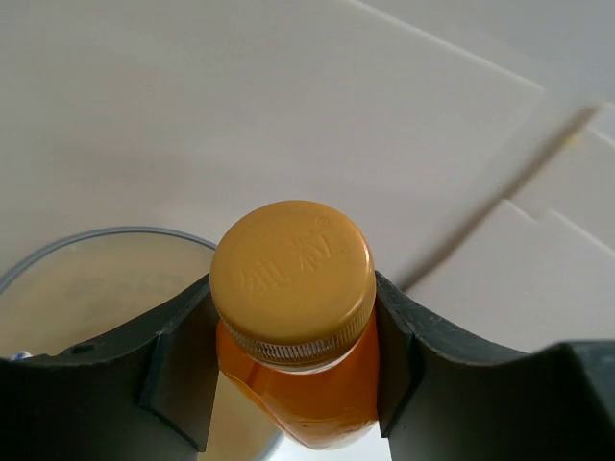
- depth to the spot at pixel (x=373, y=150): 0.52 m
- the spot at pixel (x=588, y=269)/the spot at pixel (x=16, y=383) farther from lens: the spot at pixel (x=588, y=269)
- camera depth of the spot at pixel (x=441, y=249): 0.82 m
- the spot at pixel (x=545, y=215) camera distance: 0.68 m
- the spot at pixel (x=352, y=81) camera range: 0.42 m
